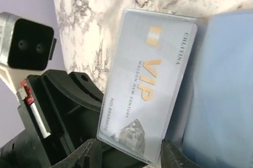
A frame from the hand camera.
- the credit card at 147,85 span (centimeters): 9.0
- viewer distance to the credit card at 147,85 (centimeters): 15.0
